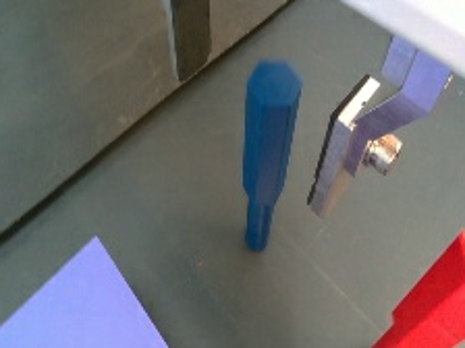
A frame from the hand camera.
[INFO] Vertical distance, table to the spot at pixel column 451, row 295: 89 mm
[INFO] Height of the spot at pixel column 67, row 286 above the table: 55 mm
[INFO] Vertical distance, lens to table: 189 mm
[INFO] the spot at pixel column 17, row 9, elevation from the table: 73 mm
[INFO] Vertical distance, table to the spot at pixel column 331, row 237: 0 mm
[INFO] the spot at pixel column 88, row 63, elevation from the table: 42 mm
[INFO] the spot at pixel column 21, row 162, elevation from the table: 26 mm
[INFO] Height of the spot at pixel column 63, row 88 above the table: 40 mm
